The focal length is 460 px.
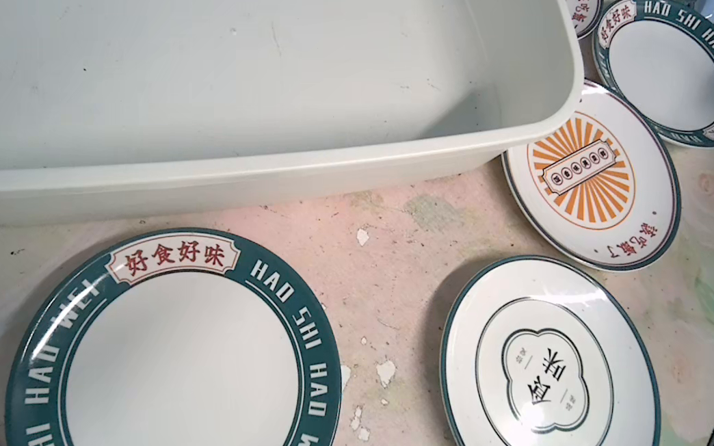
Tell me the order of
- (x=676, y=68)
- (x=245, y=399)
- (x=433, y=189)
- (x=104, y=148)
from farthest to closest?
(x=676, y=68)
(x=433, y=189)
(x=104, y=148)
(x=245, y=399)

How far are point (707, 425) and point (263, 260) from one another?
1.254 feet

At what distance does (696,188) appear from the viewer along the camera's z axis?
477 millimetres

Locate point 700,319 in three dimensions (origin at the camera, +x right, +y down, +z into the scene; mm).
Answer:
(309, 82, 413)

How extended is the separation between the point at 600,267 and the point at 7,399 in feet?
1.37

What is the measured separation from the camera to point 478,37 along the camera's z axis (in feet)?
1.42

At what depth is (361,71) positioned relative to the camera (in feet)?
1.29

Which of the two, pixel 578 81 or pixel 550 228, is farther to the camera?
pixel 550 228

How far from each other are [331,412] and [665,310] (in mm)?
318

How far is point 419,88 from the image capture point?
407 millimetres

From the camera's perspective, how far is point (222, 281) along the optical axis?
29.5 centimetres

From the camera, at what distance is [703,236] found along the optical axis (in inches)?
17.84

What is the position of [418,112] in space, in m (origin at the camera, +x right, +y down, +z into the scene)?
(0.051, -0.084, 0.399)

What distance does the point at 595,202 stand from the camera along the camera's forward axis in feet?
1.38

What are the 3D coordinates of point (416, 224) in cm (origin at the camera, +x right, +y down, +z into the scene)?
(4.6, 0.4, 36.3)

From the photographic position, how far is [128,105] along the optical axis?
32.1 cm

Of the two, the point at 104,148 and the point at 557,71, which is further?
the point at 557,71

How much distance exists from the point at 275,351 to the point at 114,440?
0.327 ft

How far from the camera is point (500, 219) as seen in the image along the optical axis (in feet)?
1.28

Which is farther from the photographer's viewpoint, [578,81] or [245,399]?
[578,81]

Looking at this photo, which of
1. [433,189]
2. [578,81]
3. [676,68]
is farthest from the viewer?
[676,68]

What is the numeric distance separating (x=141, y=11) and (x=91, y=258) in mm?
183

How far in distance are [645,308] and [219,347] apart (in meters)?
0.36
